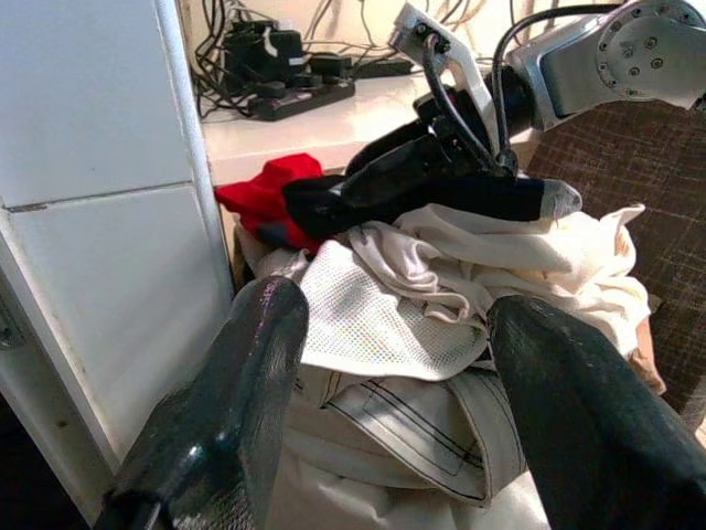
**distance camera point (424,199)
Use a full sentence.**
The depth of point (424,199) is 331 millimeters.

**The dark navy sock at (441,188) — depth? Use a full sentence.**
The image puts the dark navy sock at (441,188) at a depth of 328 millimeters.

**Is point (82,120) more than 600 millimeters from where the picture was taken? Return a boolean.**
false

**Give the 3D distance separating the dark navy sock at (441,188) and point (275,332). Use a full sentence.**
Between the dark navy sock at (441,188) and point (275,332), the distance is 271 millimeters.

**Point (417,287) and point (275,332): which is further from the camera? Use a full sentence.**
Checking point (417,287) against point (275,332), the farther from the camera turns out to be point (417,287).

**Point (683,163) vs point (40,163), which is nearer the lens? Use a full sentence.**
Point (683,163) and point (40,163) differ in depth, and the closer of them is point (40,163).

